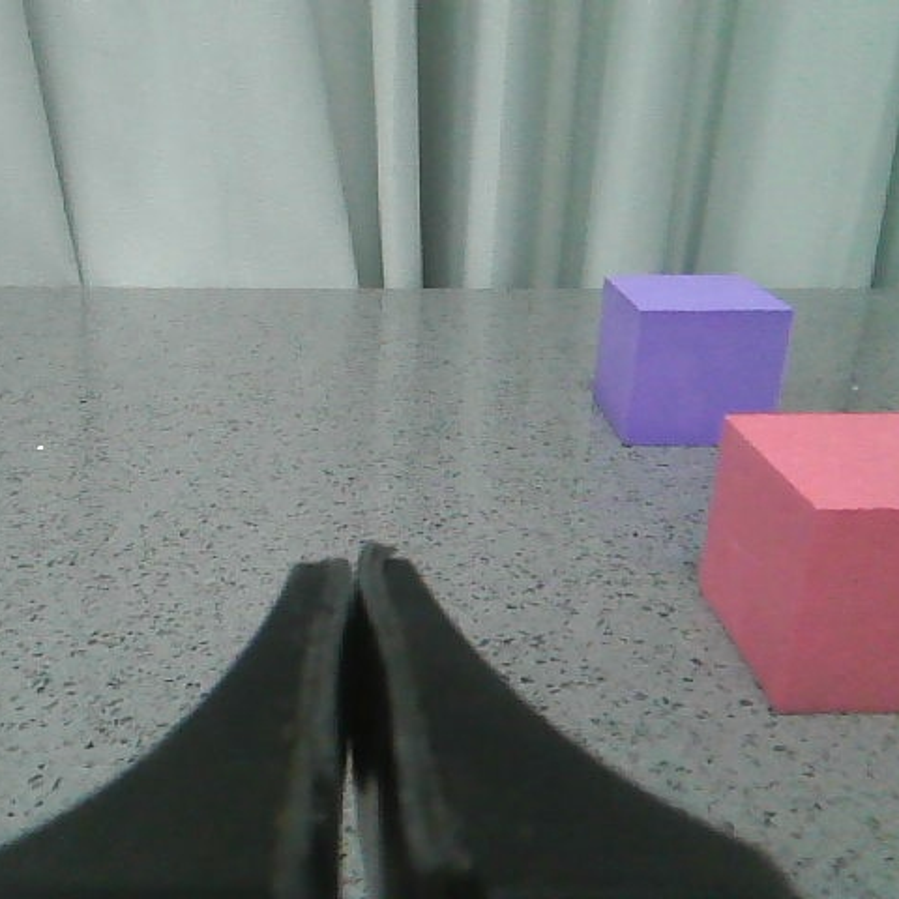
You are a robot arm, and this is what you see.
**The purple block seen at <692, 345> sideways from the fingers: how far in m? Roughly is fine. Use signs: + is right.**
+0.14

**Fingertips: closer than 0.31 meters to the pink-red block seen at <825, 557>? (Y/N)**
Y

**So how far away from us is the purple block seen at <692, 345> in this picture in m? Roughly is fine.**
0.37

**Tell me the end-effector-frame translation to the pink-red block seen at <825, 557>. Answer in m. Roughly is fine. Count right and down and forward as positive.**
(+0.12, +0.04, +0.10)

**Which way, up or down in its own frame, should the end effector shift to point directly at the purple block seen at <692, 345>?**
down

